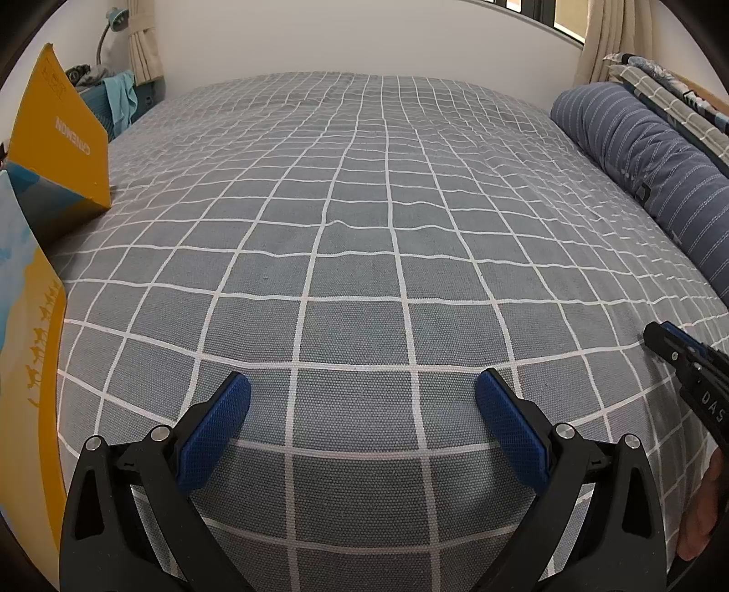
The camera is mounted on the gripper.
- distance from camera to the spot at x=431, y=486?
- 3.2 inches.
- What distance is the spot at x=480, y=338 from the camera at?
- 4.9 inches.
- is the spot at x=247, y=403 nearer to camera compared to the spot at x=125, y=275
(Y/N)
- Y.
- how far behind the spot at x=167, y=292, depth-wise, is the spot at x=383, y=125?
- 11.4 inches.
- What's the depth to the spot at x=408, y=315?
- 5.2 inches.
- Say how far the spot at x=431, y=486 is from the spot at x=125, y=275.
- 8.3 inches.
